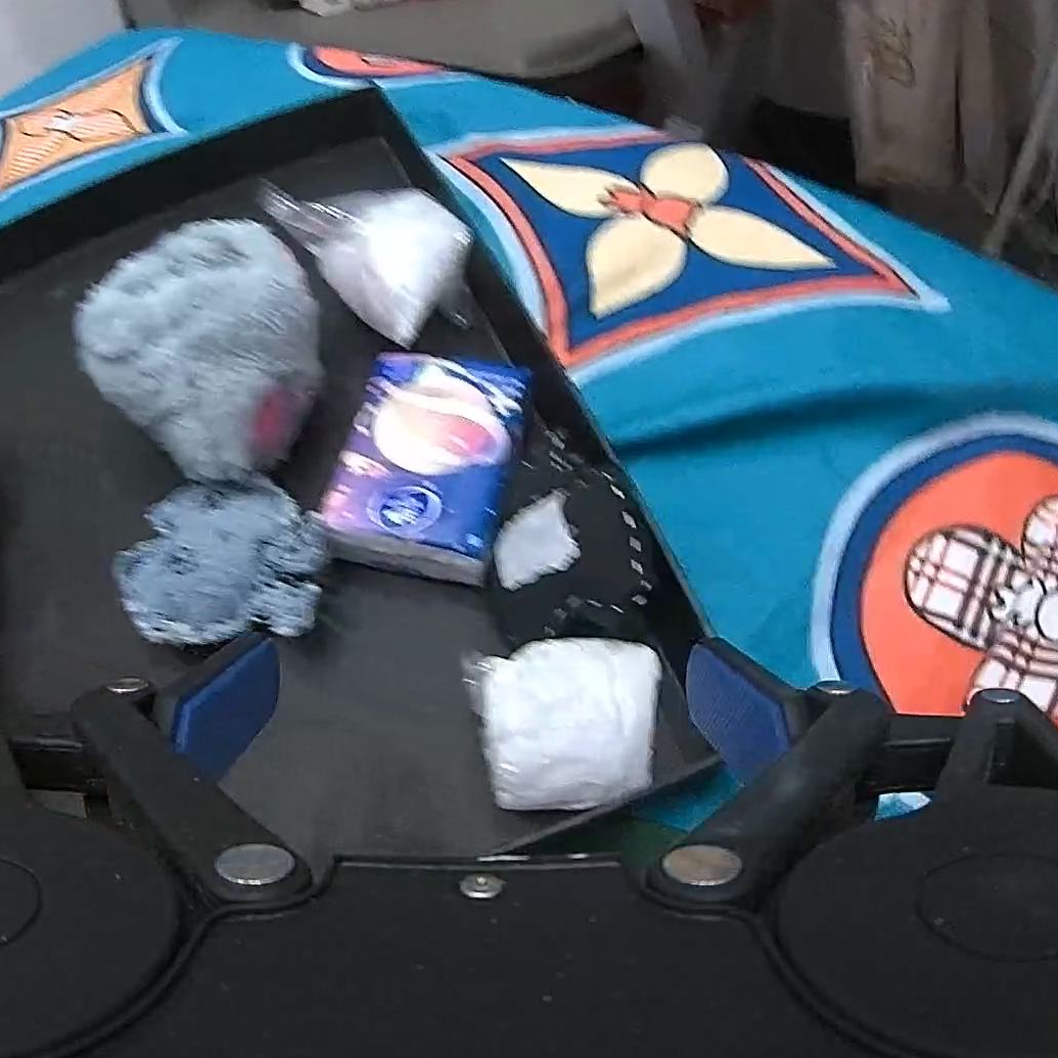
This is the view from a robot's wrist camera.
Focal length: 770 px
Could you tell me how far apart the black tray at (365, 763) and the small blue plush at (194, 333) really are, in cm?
12.3
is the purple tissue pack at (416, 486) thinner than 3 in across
Yes
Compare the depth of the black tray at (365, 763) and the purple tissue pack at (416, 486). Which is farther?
purple tissue pack
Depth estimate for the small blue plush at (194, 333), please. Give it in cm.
19.9
